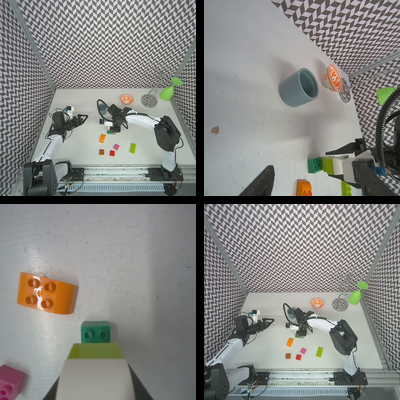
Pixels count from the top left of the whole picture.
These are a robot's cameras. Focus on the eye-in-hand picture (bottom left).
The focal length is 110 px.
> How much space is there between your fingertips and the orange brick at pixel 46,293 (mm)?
about 82 millimeters
